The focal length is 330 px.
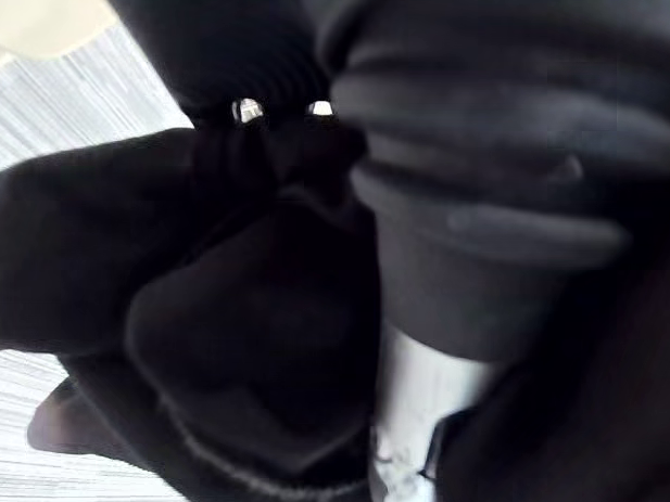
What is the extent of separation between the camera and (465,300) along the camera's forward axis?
0.193ft

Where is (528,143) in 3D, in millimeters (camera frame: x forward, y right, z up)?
(46, 27, 15)

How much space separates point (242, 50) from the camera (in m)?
0.06

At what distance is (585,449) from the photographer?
0.165ft

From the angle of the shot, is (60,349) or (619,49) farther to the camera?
(60,349)

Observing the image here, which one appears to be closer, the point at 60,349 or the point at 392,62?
the point at 392,62

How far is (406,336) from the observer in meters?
0.07

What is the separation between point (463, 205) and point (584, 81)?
2.2 cm

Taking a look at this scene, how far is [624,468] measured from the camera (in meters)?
0.06

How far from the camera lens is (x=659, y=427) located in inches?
2.25

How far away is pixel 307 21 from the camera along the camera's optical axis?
0.06 m

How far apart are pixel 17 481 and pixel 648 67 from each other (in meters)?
1.09

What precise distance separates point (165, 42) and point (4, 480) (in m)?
1.02

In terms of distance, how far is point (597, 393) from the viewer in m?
0.05

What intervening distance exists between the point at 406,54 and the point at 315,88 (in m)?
0.03

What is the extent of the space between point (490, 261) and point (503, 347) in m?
0.02

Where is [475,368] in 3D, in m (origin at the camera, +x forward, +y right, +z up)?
(0.063, 0.028, -0.023)

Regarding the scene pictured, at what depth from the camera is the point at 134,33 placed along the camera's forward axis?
6.4cm

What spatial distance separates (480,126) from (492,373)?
0.152 feet

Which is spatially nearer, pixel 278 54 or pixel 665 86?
pixel 665 86

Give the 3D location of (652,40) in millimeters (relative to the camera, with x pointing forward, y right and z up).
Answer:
(40, 40, 26)
